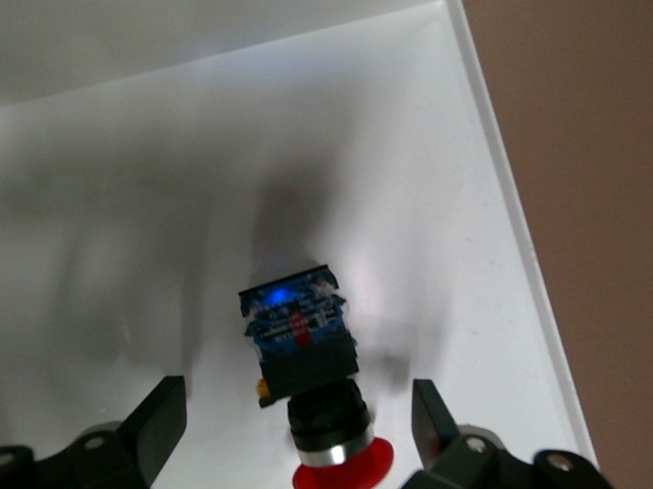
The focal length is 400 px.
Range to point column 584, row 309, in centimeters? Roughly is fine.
Looks like 18 centimeters.

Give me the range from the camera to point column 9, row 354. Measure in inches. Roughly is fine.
That's 6 inches.

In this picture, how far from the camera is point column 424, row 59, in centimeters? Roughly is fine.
Close to 17 centimeters.

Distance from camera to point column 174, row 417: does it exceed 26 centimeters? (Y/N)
N

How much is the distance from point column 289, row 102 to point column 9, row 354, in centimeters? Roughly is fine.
Roughly 15 centimeters in a straight line.

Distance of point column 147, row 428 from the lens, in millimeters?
Depth: 118 millimeters.

